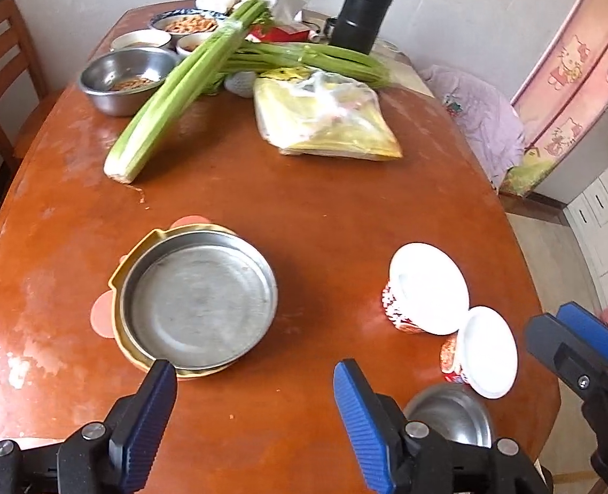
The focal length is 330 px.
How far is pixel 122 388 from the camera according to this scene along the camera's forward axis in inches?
9.55

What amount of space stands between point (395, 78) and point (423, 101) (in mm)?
94

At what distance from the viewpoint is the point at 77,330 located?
25.5 centimetres

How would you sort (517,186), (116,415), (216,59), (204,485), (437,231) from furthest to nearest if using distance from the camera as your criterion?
(517,186)
(437,231)
(216,59)
(204,485)
(116,415)

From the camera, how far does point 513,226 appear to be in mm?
1934

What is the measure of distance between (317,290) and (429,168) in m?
0.350

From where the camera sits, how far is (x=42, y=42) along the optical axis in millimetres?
704

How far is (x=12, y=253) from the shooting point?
0.878 ft

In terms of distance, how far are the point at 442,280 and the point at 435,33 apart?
116.2 cm

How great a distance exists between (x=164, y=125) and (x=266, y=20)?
0.960 feet

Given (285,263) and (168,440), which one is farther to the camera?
(285,263)

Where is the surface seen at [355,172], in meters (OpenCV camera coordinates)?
(0.078, -0.112, 0.480)

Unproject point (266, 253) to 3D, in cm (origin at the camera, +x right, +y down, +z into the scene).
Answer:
(-4.1, 0.8, 36.2)

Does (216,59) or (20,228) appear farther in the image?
(216,59)

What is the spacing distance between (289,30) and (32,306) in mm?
644

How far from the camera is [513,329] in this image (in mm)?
421

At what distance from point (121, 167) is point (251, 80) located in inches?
10.47

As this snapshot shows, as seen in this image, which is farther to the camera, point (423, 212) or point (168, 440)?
point (423, 212)

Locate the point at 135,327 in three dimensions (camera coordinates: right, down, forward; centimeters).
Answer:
(-14.6, 6.9, 25.2)

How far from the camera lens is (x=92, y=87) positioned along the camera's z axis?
0.387m

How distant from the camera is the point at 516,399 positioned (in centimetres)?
35.9

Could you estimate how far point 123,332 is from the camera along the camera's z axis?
0.780 feet

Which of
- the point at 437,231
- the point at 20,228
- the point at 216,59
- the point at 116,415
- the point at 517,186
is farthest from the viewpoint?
the point at 517,186
